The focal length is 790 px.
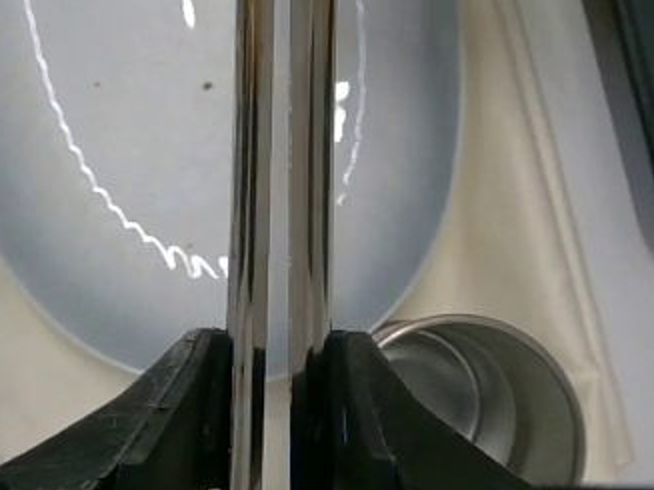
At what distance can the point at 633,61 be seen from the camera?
310 mm

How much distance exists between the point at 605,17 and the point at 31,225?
24.0cm

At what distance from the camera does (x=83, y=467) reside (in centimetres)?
8.2

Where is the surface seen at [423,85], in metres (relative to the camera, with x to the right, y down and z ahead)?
(0.035, -0.059, 0.289)

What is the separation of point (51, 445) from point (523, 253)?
0.793 feet

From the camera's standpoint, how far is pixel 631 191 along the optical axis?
32.0 cm

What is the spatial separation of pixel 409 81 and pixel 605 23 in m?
0.093

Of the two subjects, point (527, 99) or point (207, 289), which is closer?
point (207, 289)

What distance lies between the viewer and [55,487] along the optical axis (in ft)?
0.250

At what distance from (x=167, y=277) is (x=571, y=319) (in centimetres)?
15.6

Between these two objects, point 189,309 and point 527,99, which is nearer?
point 189,309

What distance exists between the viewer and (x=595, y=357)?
309 millimetres

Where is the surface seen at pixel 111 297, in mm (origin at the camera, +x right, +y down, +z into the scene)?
(-79, 19, 284)

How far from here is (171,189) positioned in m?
0.298

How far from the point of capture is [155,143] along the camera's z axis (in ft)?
0.979

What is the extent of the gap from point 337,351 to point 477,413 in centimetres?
15.1

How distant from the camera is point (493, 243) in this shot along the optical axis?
0.306m

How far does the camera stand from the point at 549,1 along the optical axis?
12.60 inches

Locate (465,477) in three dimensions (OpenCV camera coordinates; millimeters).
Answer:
(14, 24, 80)

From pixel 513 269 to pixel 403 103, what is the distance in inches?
3.03

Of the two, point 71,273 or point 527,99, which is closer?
point 71,273
